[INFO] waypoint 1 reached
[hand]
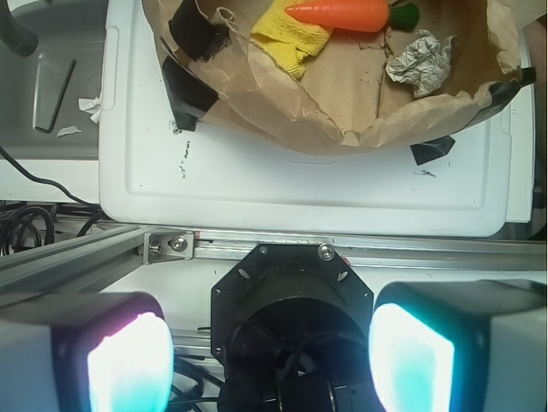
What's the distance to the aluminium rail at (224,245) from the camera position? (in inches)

11.2 inches

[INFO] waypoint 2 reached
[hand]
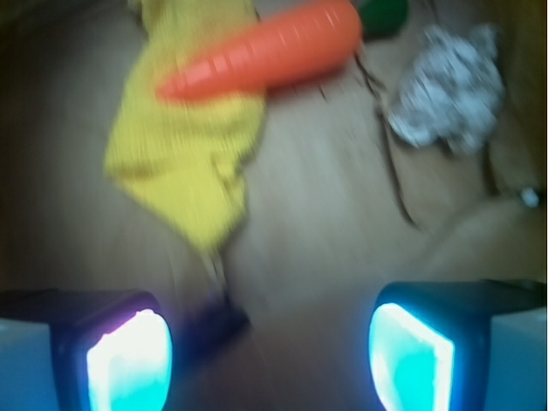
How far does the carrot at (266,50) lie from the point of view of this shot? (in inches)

4.3 inches

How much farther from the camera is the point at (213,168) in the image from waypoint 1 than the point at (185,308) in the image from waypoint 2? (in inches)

6.1 inches

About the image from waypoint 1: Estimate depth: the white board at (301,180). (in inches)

10.9 inches

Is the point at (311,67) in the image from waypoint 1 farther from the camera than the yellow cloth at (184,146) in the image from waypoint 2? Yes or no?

yes

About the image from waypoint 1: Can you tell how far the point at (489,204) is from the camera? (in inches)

10.7 inches

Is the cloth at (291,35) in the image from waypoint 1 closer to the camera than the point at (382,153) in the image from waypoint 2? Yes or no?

no

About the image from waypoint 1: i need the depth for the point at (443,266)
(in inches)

10.9 inches

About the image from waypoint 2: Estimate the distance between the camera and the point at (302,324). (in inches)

5.3 inches

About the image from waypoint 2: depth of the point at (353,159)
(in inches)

5.7 inches

